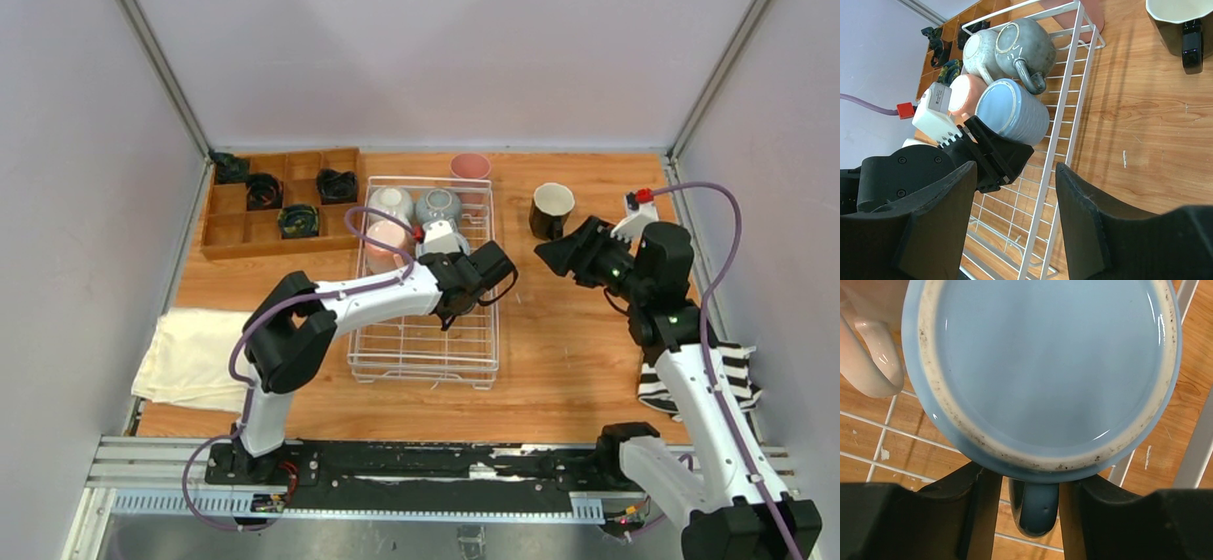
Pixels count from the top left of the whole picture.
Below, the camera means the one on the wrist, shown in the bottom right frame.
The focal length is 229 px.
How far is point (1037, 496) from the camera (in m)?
0.089
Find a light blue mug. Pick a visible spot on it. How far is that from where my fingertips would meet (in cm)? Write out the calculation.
Where the fingertips would meet: pixel (1028, 450), depth ≈ 14.9 cm
Light blue mug: pixel (1049, 367), depth ≈ 8.0 cm
Ahead = object depth - fingertip depth = 8.0 - 14.9 = -6.9 cm
Right of the fingertips ≈ 0.8 cm
Down from the fingertips ≈ -3.7 cm
Straight-line distance = √(ahead² + right² + down²) = √((-6.9)² + 0.8² + (-3.7)²) = 7.9 cm
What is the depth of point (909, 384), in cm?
19.0
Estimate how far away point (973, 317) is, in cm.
7.5
